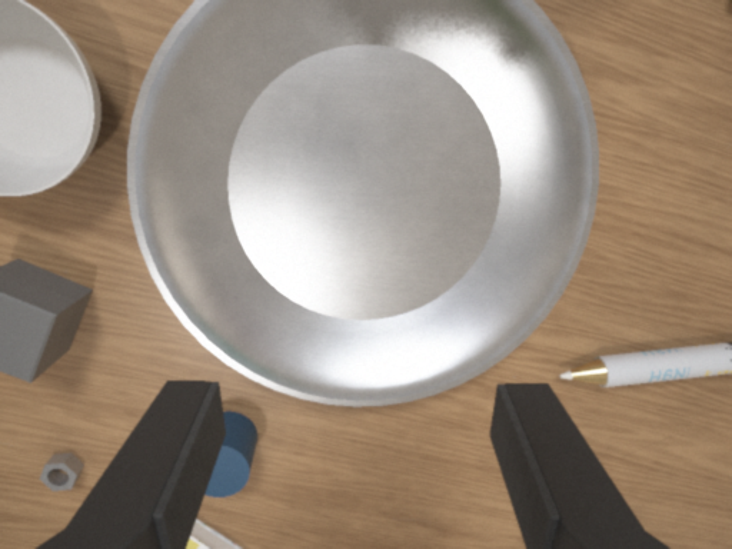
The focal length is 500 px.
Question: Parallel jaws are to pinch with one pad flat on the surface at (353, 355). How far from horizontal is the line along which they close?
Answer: 63°

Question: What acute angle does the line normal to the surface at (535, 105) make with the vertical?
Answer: 29°

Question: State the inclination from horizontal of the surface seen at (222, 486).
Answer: 0°

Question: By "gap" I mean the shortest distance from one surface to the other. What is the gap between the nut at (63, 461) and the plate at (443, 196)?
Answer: 0.126 m

